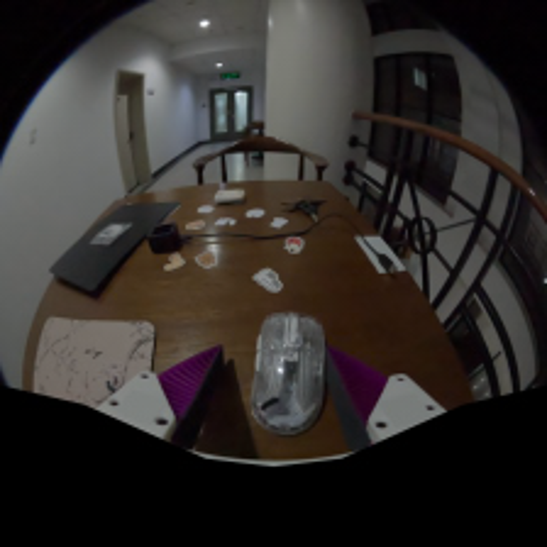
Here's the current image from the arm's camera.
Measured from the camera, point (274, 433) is 146 millimetres away.
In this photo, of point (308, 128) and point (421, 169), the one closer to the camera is point (308, 128).
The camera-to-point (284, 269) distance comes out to 306 millimetres.
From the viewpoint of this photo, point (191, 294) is 266 millimetres away.
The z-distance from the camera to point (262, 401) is 156 millimetres.
